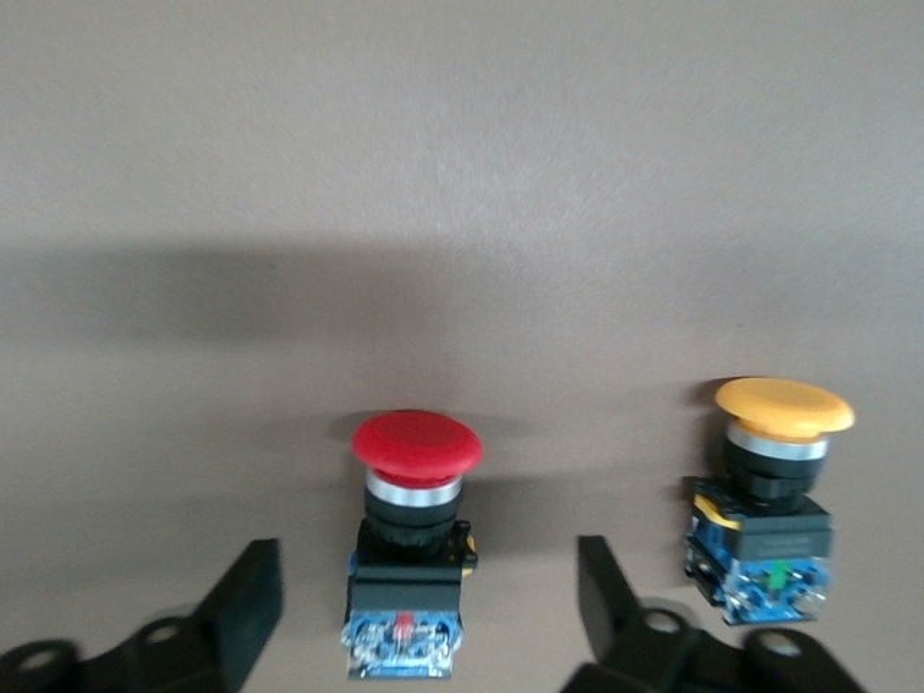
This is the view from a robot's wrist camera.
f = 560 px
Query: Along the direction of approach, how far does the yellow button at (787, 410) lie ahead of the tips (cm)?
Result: 0.7 centimetres
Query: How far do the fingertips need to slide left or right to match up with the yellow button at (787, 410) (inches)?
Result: 4.2 inches right
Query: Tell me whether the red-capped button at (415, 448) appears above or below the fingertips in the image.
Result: above
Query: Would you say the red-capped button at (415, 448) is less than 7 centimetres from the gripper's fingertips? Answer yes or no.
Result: yes
